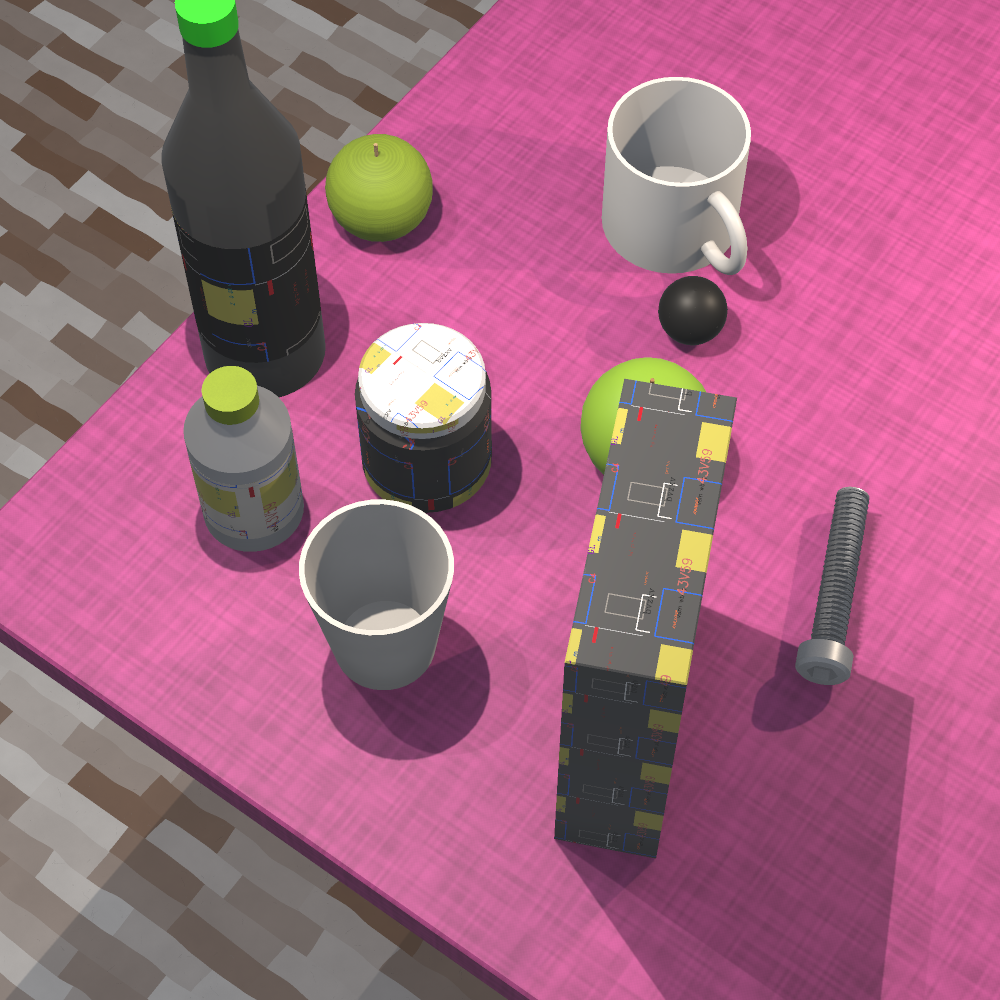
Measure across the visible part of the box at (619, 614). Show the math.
Actual size ≈ 5.6 cm
Opposite edges: (576, 607), (696, 628)
Apparent size = √((696 - 576)² + (628 - 607)²) = 122 px
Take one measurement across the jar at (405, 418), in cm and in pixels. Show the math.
Actual size ≈ 7.6 cm
Opposite edges: (357, 420), (491, 415)
Apparent size = √((491 - 357)² + (420 - 415)²) = 134 px
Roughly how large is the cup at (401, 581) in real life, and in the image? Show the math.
Actual size ≈ 8.0 cm
Opposite edges: (319, 623), (453, 556)
Apparent size = √((453 - 319)² + (623 - 556)²) = 150 px
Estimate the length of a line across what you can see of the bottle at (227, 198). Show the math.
Actual size ≈ 7.4 cm
Opposite edges: (171, 206), (305, 188)
Apparent size = √((305 - 171)² + (206 - 188)²) = 135 px
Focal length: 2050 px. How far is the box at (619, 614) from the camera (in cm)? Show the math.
Distance from the camera = focal length × actual size / apparent size = 2050 × 5.6 / 122 = 94.1 cm
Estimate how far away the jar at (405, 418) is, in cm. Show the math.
Distance from the camera = focal length × actual size / apparent size = 2050 × 7.6 / 134 = 116.3 cm
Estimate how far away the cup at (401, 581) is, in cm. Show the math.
Distance from the camera = focal length × actual size / apparent size = 2050 × 8.0 / 150 = 109.3 cm
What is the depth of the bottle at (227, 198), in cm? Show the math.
Distance from the camera = focal length × actual size / apparent size = 2050 × 7.4 / 135 = 112.4 cm
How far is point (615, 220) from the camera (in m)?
1.298
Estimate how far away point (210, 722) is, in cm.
115.0
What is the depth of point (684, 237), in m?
1.280
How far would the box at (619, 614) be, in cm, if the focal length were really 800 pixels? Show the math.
Distance from the camera = focal length × actual size / apparent size = 800 × 5.6 / 122 = 36.7 cm
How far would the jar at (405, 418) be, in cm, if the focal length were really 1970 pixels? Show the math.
Distance from the camera = focal length × actual size / apparent size = 1970 × 7.6 / 134 = 111.7 cm
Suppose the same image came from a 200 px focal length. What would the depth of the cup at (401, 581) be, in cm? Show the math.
Distance from the camera = focal length × actual size / apparent size = 200 × 8.0 / 150 = 10.7 cm
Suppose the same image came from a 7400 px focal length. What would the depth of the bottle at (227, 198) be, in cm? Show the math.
Distance from the camera = focal length × actual size / apparent size = 7400 × 7.4 / 135 = 405.6 cm
